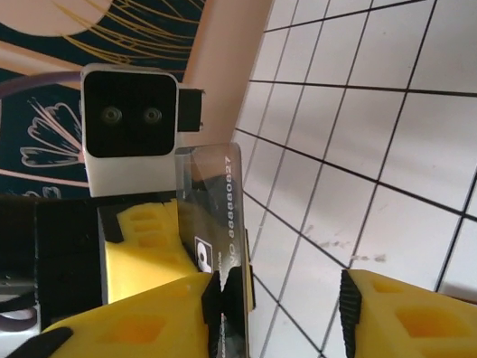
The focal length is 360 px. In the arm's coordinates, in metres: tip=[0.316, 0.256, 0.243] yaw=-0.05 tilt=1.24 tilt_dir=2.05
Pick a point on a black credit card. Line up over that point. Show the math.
Black credit card: pixel (225, 227)
Spot straight below the gripper: right of the picture
Offset right in the picture ≈ -0.003 m
Offset up in the picture ≈ 0.014 m
Picture right, in the arm's axes = (cos(yaw), sin(yaw)) = (cos(-0.05), sin(-0.05)) = (0.999, -0.050)
Picture up, in the arm's axes = (-sin(yaw), cos(yaw)) = (0.050, 0.999)
Move = offset right · picture right + offset up · picture up = -0.003 · (0.999, -0.050) + 0.014 · (0.050, 0.999) = (-0.002, 0.014) m
Target = tip + move = (0.316, 0.256) + (-0.002, 0.014) = (0.314, 0.270) m
Distance to move = √((-0.002)² + 0.014²) = 0.014 m
Lined up before moving (within 0.02 m)? 0.014 < 0.02, so yes
